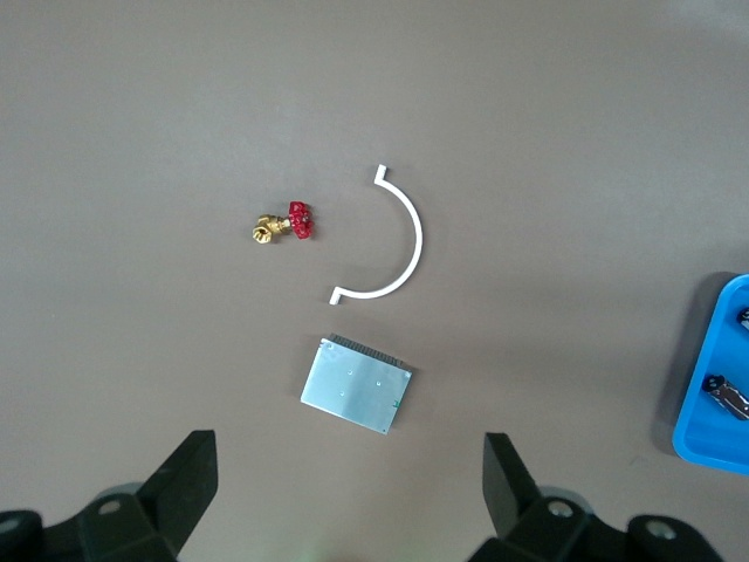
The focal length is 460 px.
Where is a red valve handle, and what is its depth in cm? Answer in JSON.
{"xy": [300, 216], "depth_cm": 58.8}
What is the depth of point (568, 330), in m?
0.625
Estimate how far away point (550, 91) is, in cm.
58.0
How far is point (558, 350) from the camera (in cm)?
63.0
